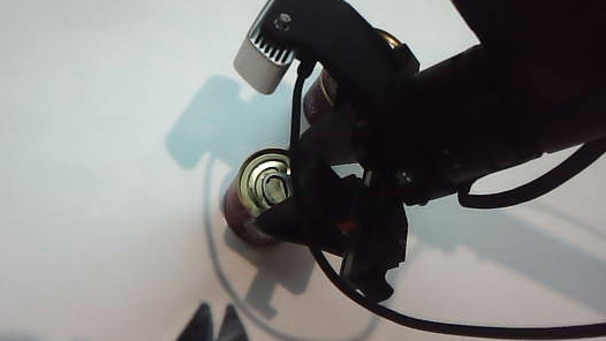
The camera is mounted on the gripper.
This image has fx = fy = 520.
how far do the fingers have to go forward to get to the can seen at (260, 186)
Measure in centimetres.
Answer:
Roughly 19.0 centimetres.
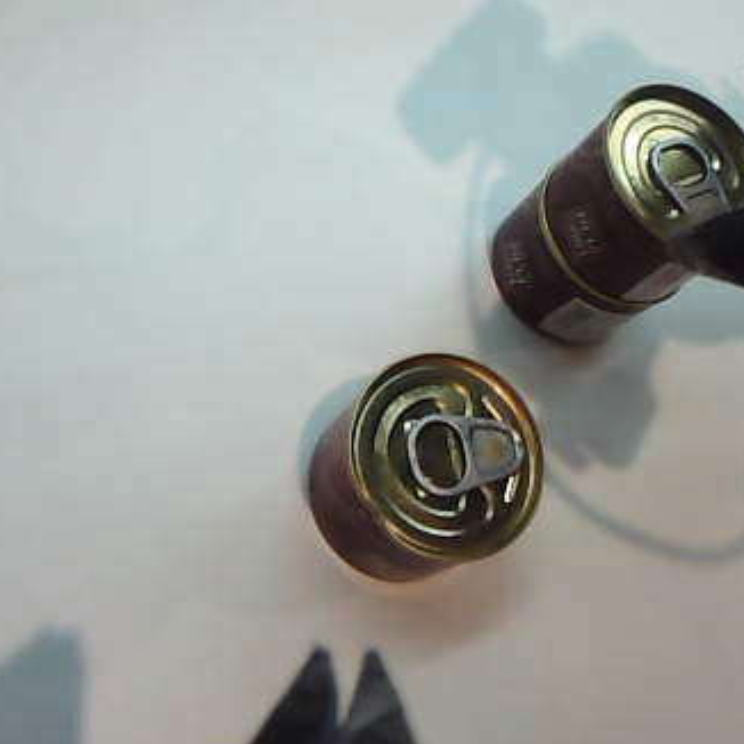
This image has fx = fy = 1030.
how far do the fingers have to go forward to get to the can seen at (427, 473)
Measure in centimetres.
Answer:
Roughly 13.6 centimetres.
